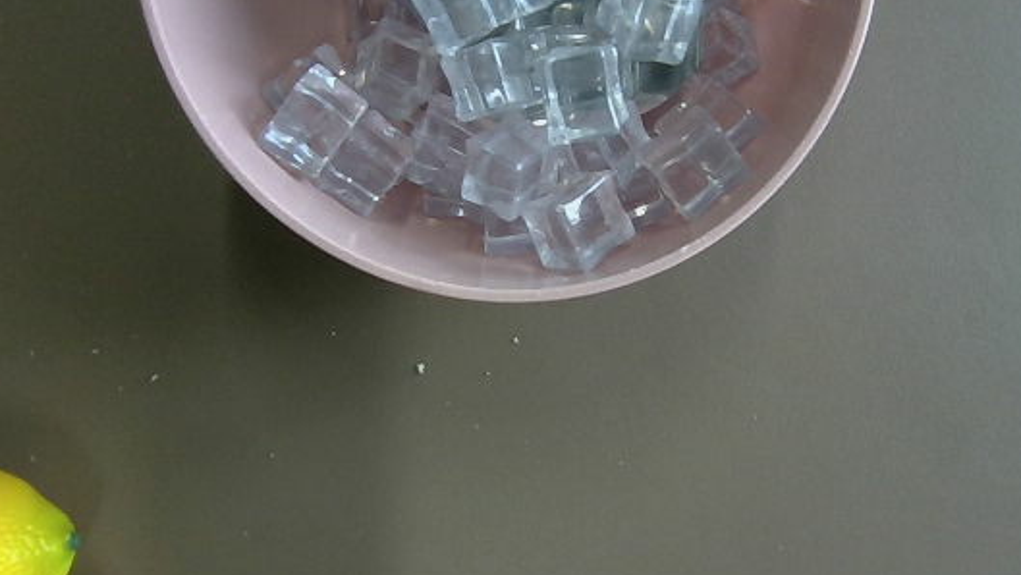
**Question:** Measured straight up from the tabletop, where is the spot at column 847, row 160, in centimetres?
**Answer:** 0.0 cm

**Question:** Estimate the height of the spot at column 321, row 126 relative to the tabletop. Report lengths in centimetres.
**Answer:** 6.7 cm

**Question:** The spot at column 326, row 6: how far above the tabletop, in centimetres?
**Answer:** 1.8 cm

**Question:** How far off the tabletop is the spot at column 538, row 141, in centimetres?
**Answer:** 7.9 cm

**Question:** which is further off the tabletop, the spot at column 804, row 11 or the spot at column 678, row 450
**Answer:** the spot at column 804, row 11

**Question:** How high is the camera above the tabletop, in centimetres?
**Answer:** 34.1 cm

